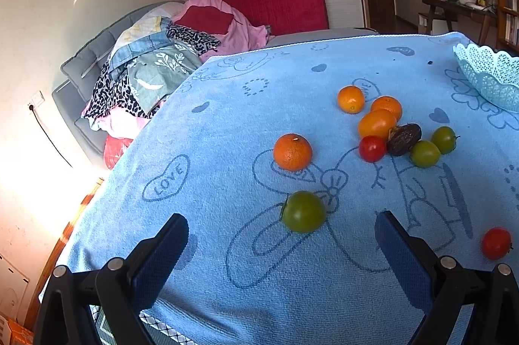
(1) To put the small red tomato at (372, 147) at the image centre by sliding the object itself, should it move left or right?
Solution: left
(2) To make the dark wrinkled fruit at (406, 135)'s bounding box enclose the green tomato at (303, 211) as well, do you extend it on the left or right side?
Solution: left
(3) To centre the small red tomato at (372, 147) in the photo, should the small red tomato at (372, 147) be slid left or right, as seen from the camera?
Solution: left
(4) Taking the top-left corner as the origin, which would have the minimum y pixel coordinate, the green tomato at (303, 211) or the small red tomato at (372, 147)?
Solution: the small red tomato
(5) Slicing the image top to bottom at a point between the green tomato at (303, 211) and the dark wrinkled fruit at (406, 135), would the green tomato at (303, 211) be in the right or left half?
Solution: left
